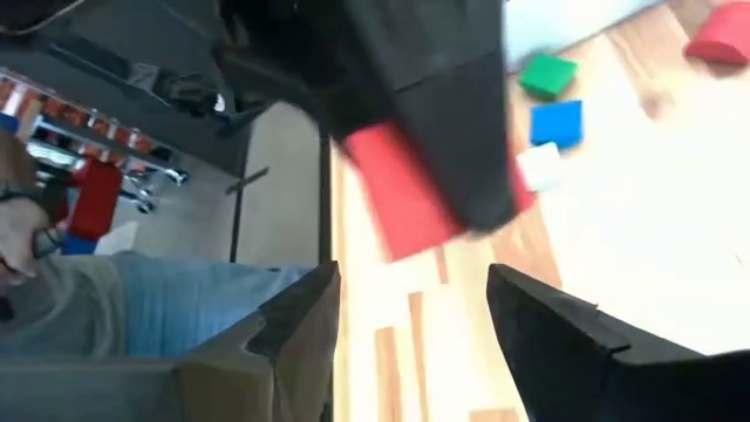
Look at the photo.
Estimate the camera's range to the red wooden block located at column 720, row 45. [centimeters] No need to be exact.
25 cm.
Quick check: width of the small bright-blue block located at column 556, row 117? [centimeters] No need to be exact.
4 cm.
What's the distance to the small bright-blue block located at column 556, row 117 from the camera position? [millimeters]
299 mm.
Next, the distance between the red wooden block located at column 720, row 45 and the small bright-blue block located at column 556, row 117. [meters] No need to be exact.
0.10 m.
